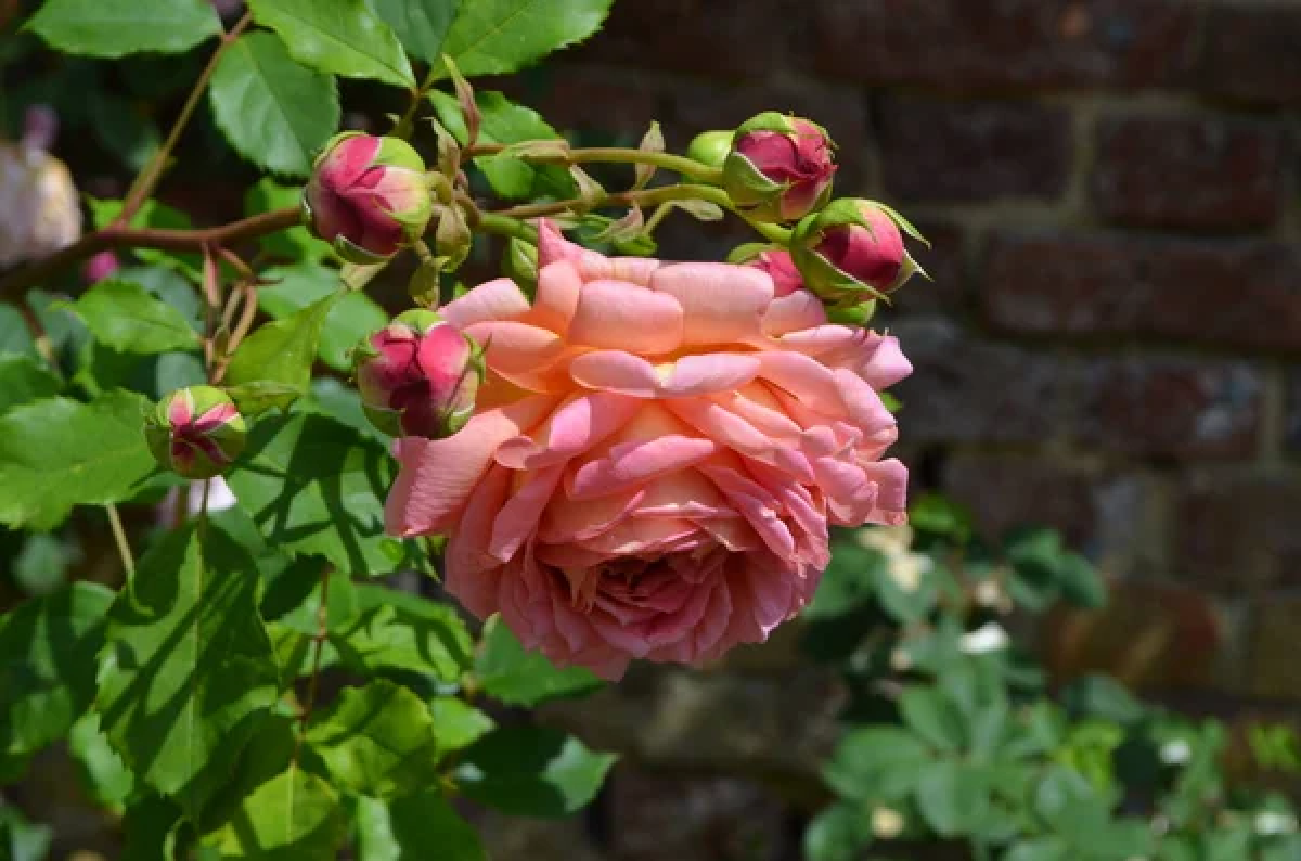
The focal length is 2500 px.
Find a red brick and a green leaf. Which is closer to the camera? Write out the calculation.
Red brick: at (1189, 172), depth ~ 121.5 cm
Green leaf: at (187, 664), depth ~ 56.8 cm
Comparison: 56.8 < 121.5
Closer to the camera: green leaf
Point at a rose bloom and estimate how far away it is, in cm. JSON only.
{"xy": [651, 458], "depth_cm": 49.7}
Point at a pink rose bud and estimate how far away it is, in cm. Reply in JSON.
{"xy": [853, 252], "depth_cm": 51.3}
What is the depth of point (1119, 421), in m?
1.24
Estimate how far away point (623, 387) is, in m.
0.50
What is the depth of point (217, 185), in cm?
112.8
